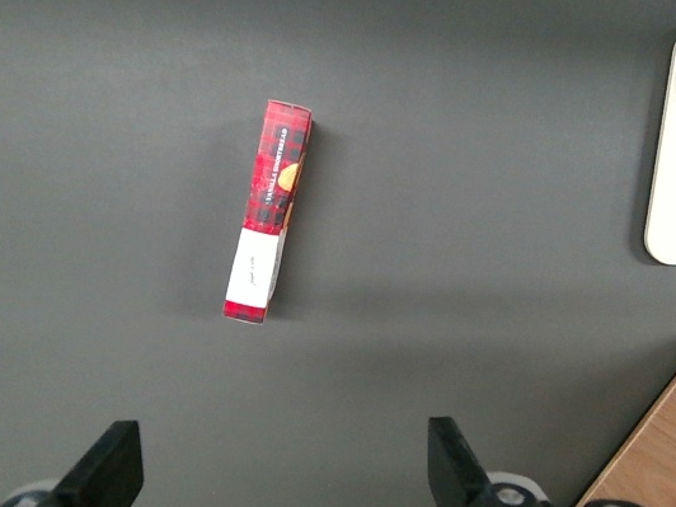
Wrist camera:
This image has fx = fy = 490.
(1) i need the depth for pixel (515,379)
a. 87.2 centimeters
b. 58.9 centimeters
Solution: b.
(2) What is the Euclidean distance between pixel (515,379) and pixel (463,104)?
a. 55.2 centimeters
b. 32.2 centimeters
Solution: b.
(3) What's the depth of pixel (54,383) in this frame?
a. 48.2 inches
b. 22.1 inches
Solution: b.
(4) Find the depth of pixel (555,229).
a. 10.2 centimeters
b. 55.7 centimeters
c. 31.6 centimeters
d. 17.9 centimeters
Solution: b.
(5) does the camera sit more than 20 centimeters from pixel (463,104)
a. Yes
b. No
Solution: a.
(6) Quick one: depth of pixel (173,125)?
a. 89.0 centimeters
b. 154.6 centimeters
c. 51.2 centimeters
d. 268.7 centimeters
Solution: c.
